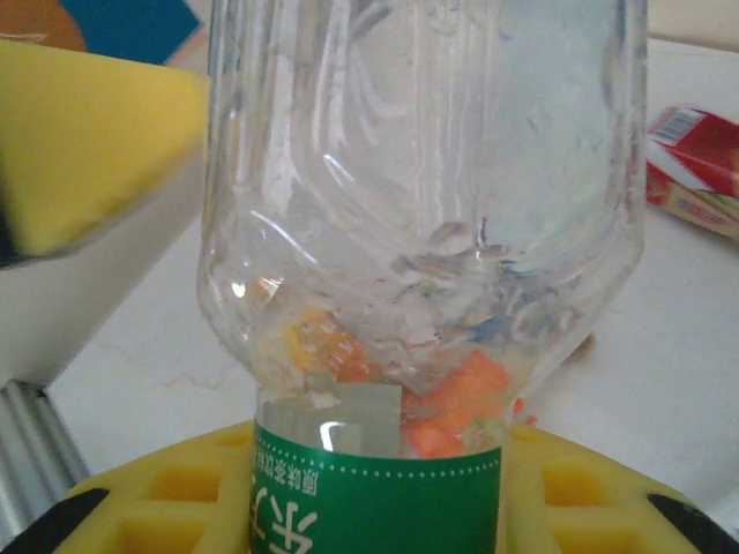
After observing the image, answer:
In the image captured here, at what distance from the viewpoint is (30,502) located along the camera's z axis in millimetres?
473

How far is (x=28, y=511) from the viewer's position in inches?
18.56

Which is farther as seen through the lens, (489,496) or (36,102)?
(36,102)

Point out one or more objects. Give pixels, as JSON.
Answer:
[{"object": "green band", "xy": [375, 508]}]

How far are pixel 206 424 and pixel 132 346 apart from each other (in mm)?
157

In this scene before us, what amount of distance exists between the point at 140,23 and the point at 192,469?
56.4cm

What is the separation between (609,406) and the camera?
32.8 centimetres

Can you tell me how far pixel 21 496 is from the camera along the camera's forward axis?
0.479 meters

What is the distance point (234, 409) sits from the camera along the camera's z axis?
0.439 metres

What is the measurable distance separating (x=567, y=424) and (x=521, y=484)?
0.304 metres

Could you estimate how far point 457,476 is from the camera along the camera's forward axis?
2.36 inches

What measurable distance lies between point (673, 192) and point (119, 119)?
1.213 ft

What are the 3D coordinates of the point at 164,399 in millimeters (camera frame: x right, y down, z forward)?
(-213, 130, 475)

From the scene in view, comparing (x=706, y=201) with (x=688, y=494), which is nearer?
(x=688, y=494)

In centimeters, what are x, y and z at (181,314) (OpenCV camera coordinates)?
(-21.3, 4.3, 51.9)

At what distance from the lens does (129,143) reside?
0.121m

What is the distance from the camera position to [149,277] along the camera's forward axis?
56.8 cm
